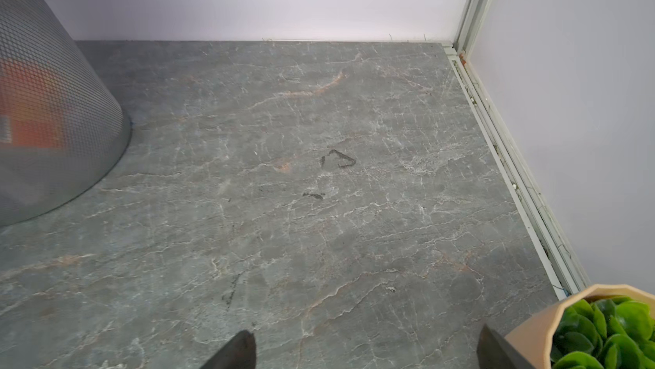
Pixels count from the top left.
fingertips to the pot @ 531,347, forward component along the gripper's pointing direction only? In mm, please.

45 millimeters

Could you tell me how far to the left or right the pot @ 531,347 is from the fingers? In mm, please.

Right by 105 millimeters

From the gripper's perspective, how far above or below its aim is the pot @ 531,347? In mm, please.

Down by 66 millimeters

